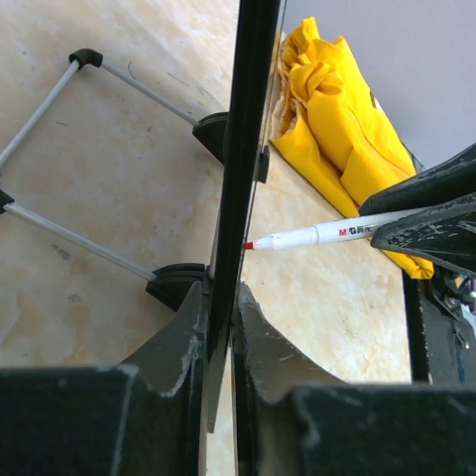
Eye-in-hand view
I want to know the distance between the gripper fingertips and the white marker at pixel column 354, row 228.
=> 8 centimeters.
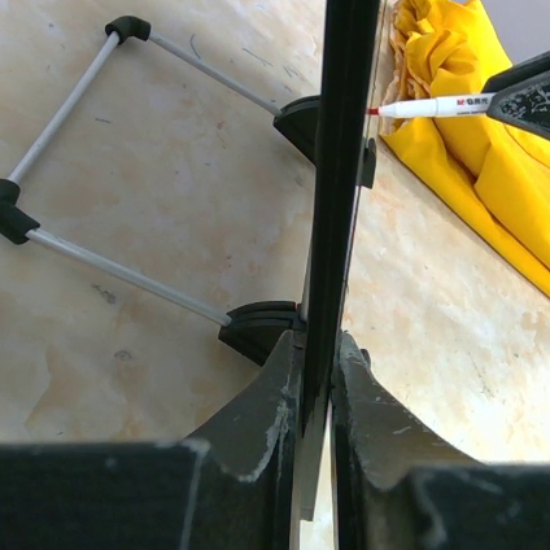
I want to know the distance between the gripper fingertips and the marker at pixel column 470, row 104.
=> 18 centimeters.
